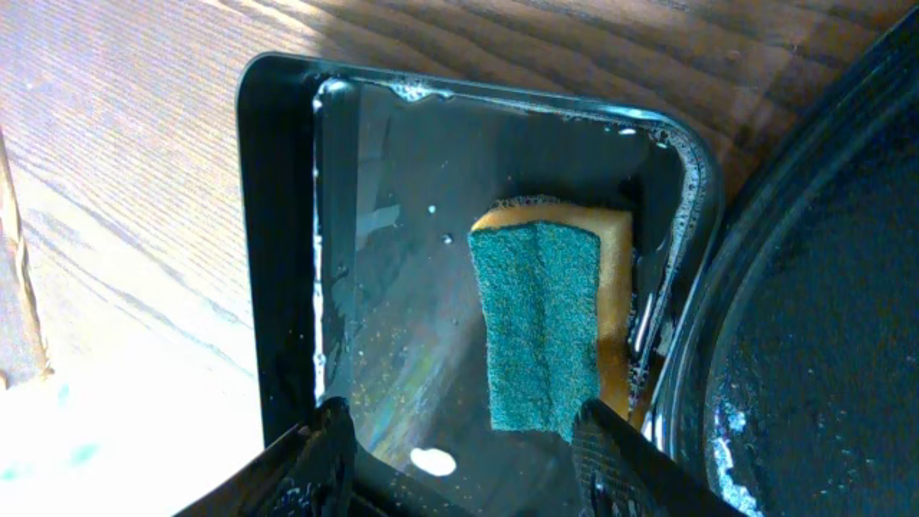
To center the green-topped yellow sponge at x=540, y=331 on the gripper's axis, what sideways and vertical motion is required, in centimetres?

right by 2.9, down by 2.5

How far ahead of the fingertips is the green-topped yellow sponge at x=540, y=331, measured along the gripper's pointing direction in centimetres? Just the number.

6.9

